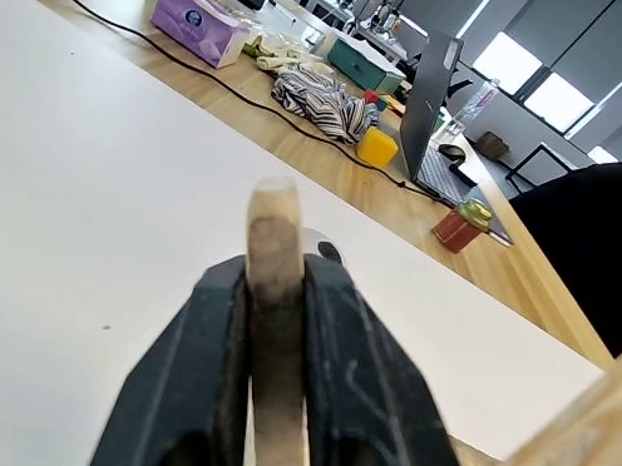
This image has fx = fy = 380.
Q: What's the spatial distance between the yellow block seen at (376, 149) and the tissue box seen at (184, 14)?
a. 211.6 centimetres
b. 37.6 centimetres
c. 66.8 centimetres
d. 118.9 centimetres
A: b
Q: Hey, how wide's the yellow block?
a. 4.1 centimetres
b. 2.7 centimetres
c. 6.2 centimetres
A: c
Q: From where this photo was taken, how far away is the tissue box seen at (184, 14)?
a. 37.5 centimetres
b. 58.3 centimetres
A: b
